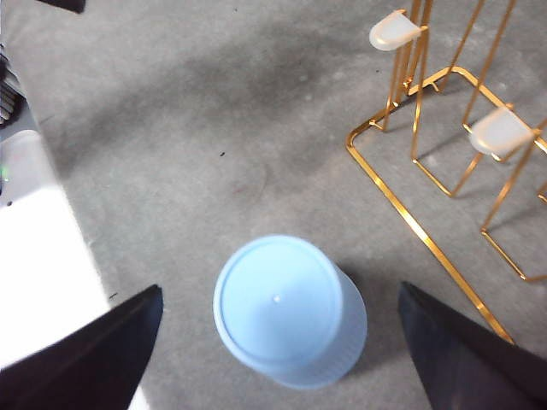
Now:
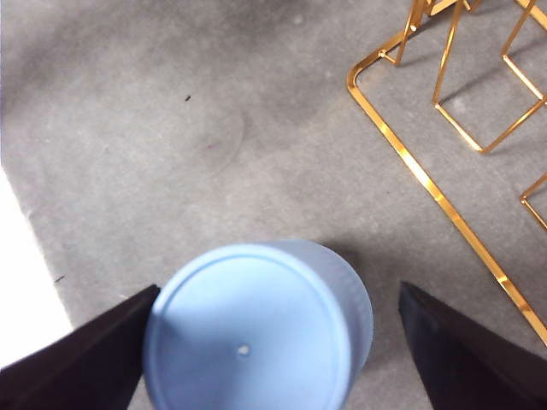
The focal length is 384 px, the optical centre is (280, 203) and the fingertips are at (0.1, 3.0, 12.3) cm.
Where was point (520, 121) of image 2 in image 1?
[471, 167]
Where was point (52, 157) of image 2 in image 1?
[112, 198]
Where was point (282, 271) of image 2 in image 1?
[298, 251]
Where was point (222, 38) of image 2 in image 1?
[250, 110]
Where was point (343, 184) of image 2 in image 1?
[344, 220]
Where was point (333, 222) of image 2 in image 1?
[336, 250]
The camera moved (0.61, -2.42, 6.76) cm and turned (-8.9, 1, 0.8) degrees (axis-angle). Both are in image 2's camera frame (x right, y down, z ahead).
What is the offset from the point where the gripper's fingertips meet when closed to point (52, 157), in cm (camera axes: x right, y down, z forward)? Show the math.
Same point in image 1: (112, 198)
Lens distortion: small
Without the rotation = (112, 198) rotated by (8.9, -1, -0.8) degrees = (101, 140)
Disparity in x = 101 - 52 = 49 px
Pixels from centre = 101 - 280 = -179 px
Depth = (focal length * move right - pixels from centre * move ahead) / disparity = (384 * 0.61 - (-179) * 6.76) / 49 = (234.24 - (-1210.04)) / 49 = 1444.28 / 49 = 29.5 cm
Right of the camera ≈ -17.4 cm
Down from the camera ≈ -3.5 cm
Offset = (right, down, depth) - fingertips = (-17.4, -3.5, 29.5) - (0.1, 3.0, 12.3) = (-17.5, -6.5, 17.2) cm
Would closing now pinch that exact spot? no
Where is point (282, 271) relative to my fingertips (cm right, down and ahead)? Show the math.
Same point in image 1: (298, 251)
Lens distortion: small
Without the rotation = (298, 251) rotated by (8.9, -1, -0.8) degrees = (291, 191)
Disparity in y = 191 - 271 = -80 px
Pixels from centre = 191 - 203 = -12 px
Depth = (focal length * move down - pixels from centre * move ahead) / disparity = (384 * (-2.42) - (-12) * 6.76) / (-80) = (-929.28 - (-81.12)) / (-80) = -848.16 / (-80) = 10.6 cm
Right of the camera = (x - centre x) * depth / focal length = (282 - 280) * 10.6 / 384 = 0.1 cm
Down from the camera = (y - centre y) * depth / focal length = (271 - 203) * 10.6 / 384 = 1.9 cm
Offset = (right, down, depth) - fingertips = (0.1, 1.9, 10.6) - (0.1, 3.0, 12.3) = (0.0, -1.1, -1.7) cm
Would closing now pinch that exact spot? maybe
